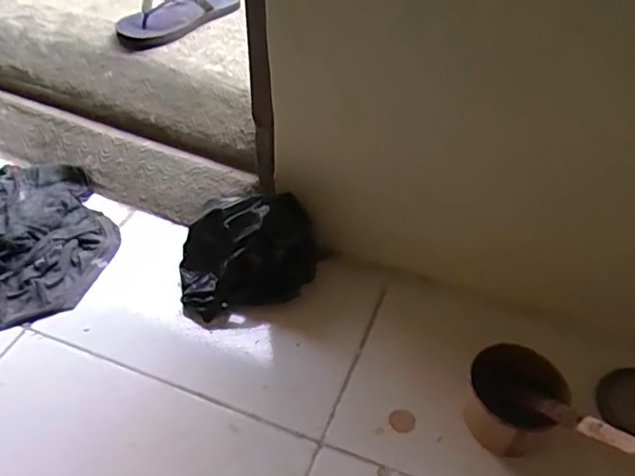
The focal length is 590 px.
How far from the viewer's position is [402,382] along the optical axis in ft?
2.280

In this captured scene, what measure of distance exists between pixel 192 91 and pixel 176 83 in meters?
0.029

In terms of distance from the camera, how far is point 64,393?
0.680 meters

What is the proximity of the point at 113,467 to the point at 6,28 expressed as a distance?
0.790m

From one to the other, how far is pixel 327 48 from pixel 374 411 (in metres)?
0.420

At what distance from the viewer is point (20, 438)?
644mm

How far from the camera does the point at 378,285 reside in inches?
31.47

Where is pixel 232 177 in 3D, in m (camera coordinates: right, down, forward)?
(-0.124, -0.088, 0.855)

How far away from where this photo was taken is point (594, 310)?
75.2cm

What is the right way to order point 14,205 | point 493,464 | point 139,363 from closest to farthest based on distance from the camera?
1. point 493,464
2. point 139,363
3. point 14,205

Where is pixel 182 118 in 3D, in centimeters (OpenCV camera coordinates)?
(-19.8, -17.6, 86.2)

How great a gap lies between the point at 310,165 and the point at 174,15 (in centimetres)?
43.3

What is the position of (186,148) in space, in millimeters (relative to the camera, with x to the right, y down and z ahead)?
(-201, -138, 904)

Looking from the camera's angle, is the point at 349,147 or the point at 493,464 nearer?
the point at 493,464

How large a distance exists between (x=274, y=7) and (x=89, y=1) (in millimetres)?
671

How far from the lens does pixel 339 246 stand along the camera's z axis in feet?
2.687

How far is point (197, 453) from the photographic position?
63.7 centimetres

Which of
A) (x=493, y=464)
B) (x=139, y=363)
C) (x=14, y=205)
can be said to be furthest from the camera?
(x=14, y=205)

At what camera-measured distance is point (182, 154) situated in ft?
2.908

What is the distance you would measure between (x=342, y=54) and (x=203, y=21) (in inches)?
16.39

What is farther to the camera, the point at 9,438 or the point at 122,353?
the point at 122,353

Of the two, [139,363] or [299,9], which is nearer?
[299,9]

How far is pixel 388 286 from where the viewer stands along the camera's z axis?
0.797 m
